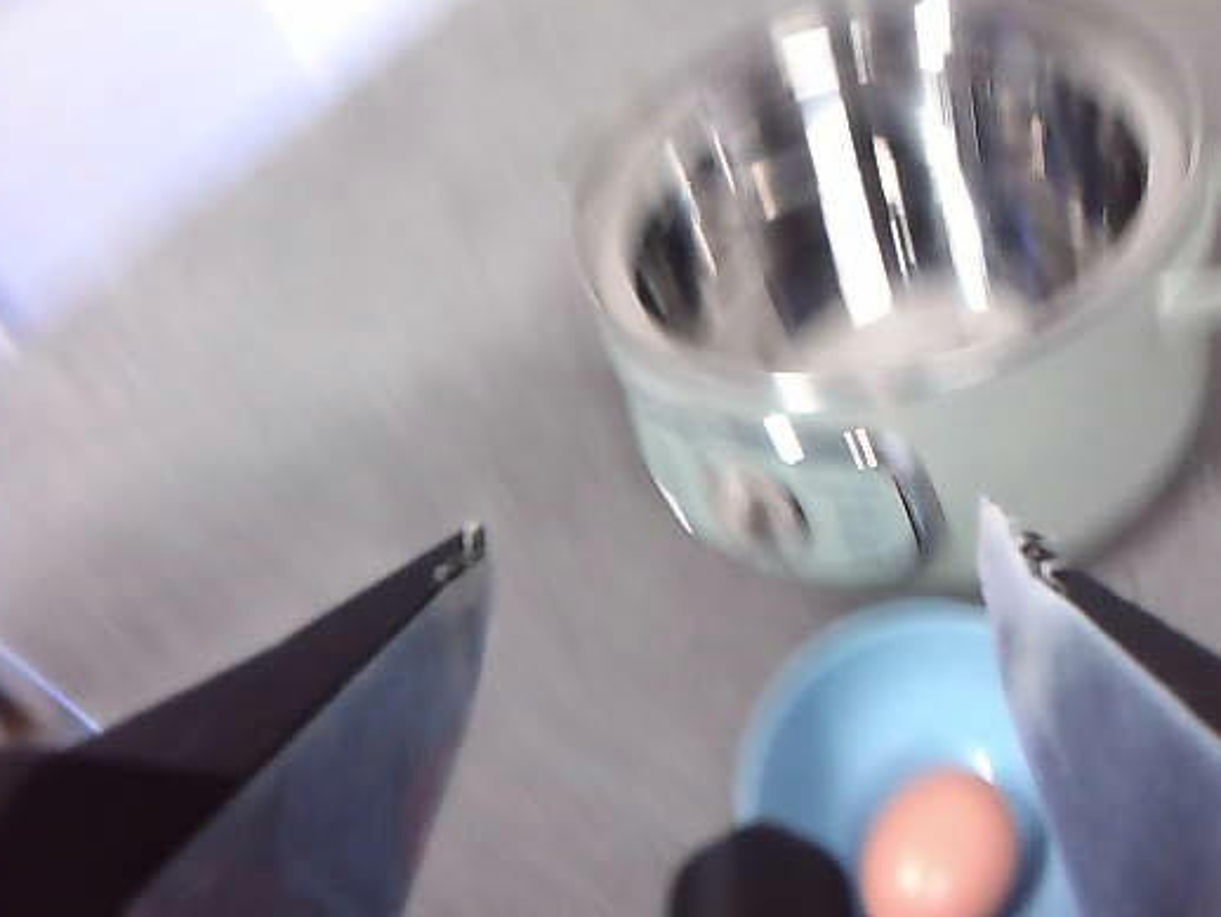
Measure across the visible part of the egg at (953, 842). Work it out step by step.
Actual size ≈ 4.8 cm
Edge pixels: (866, 842), (1019, 842)
Size in the image = 1019 - 866 = 153 px
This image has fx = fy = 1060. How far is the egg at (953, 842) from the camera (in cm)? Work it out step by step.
Distance = focal length · actual size / size in the image = 1060 · 4.8 / 153 = 33.3 cm
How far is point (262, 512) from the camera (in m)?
0.578
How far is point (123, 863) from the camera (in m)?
0.063
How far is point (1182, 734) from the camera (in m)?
0.087
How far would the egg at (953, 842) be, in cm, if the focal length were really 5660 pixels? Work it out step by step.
Distance = focal length · actual size / size in the image = 5660 · 4.8 / 153 = 177.6 cm
